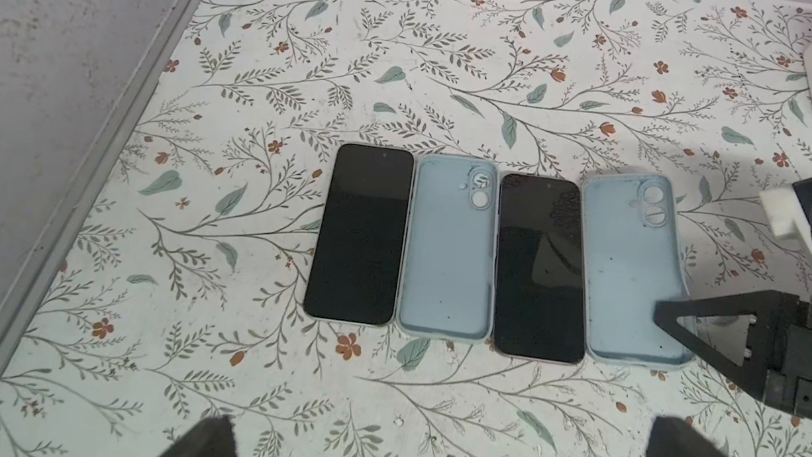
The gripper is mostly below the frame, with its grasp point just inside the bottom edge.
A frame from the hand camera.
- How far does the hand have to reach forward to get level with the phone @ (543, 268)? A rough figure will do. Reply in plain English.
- Measured along the approach axis, the fingertips are short of the phone @ (543, 268) by 23cm.
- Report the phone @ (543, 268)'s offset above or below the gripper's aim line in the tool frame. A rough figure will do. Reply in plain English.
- In the gripper's frame, the vertical correction needed to align with the phone @ (543, 268) is 13cm down.
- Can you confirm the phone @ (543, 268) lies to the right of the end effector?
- Yes.
